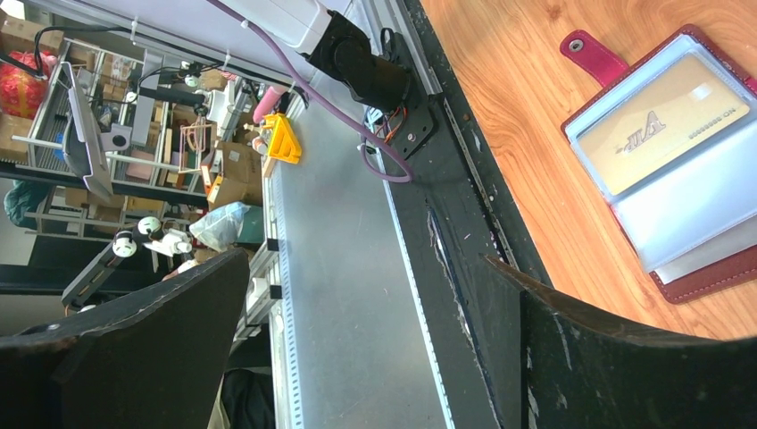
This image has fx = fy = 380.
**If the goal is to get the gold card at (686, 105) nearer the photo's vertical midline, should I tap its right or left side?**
right

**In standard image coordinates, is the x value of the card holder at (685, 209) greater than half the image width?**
yes

